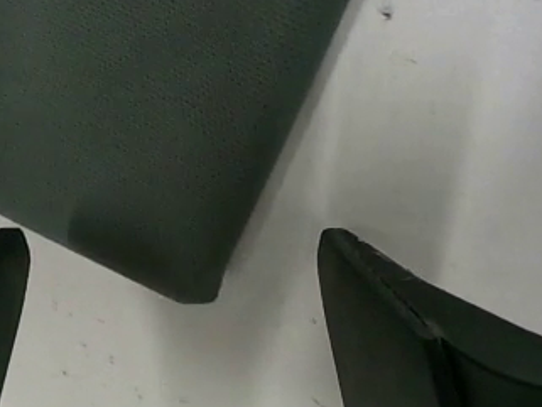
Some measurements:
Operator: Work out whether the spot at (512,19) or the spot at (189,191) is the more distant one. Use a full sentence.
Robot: Of the two, the spot at (512,19) and the spot at (189,191), the farther is the spot at (189,191).
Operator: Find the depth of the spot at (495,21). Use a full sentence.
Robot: Relative to the camera, the spot at (495,21) sits at a depth of 126 mm.
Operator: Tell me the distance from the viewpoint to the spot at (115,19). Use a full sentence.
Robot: Along the camera's viewing axis, the spot at (115,19) is 144 mm out.
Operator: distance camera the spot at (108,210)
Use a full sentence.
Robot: The camera is separated from the spot at (108,210) by 173 mm.
